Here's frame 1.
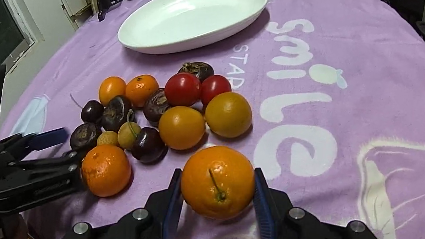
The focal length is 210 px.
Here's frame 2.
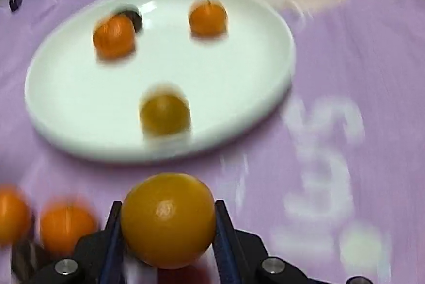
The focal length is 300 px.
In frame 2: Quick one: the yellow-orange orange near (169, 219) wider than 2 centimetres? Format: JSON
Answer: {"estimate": true}
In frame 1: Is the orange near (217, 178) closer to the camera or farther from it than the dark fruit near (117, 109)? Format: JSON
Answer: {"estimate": "closer"}
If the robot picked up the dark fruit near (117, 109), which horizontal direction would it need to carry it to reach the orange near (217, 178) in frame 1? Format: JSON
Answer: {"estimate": "right"}
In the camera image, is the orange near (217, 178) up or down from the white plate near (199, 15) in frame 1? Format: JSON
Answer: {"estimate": "down"}
